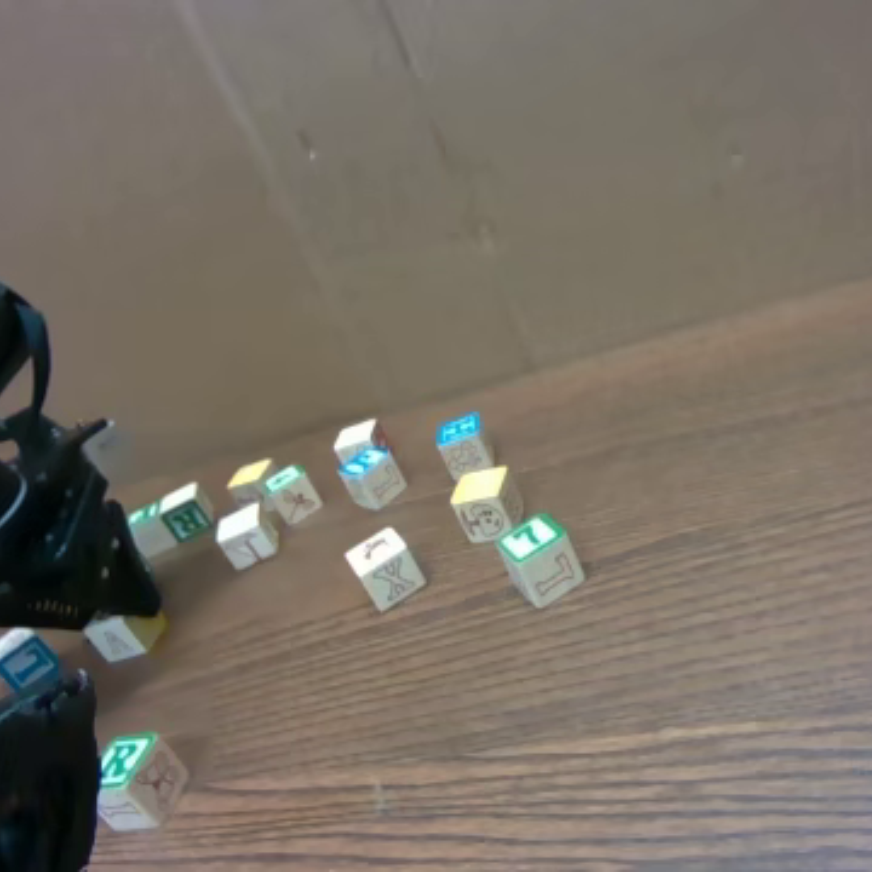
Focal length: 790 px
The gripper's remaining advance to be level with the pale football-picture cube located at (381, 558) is 29 cm.
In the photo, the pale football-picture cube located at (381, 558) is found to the left of the gripper.
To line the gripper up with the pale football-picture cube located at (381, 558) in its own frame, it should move 8 cm left and 17 cm down.
